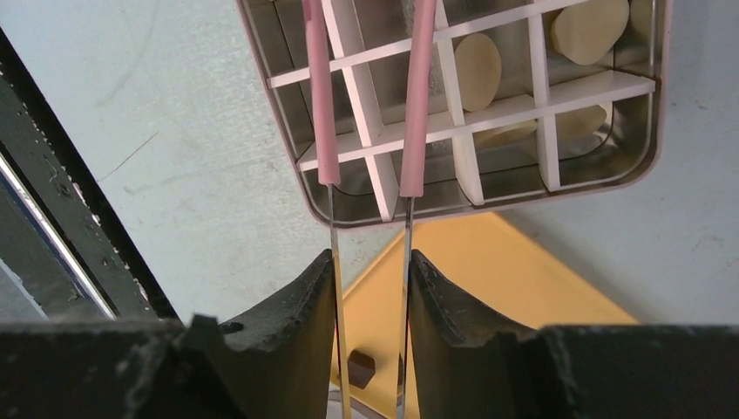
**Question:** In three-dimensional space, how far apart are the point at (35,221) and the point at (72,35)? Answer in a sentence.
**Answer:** The estimated distance from the point at (72,35) to the point at (35,221) is 0.171 m.

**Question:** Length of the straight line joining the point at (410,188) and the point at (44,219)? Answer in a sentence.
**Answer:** The straight-line distance between the point at (410,188) and the point at (44,219) is 0.349 m.

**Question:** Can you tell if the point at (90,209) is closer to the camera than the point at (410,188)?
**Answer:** No.

